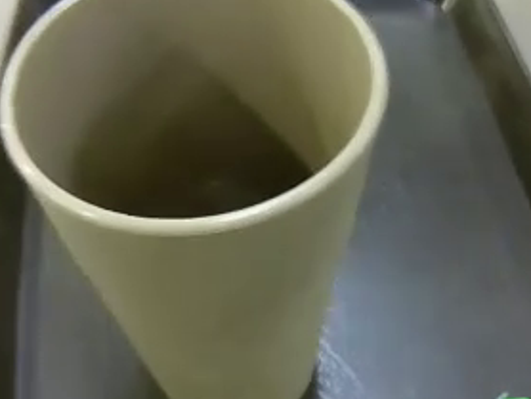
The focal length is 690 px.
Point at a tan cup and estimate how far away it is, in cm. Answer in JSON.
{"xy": [191, 107], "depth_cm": 21.1}
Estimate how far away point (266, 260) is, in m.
0.144
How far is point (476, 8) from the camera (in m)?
0.411
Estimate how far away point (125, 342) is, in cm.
28.2
